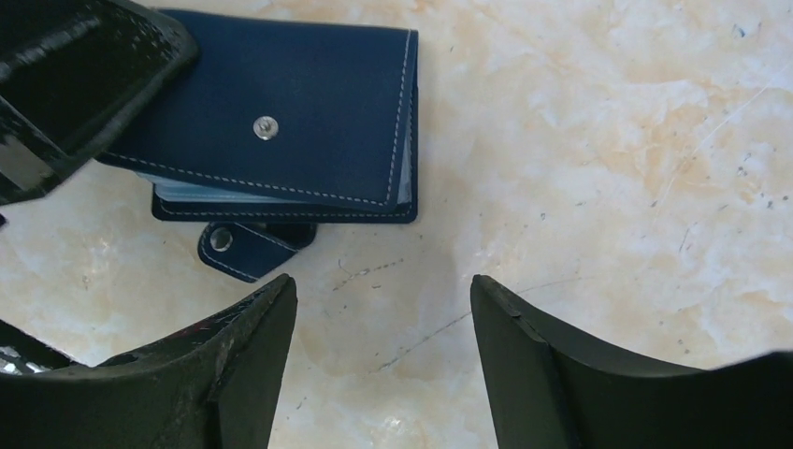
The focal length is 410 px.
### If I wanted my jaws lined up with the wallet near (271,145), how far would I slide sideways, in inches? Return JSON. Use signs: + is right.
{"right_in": -1.5}

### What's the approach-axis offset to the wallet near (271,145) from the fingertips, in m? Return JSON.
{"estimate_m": 0.031}

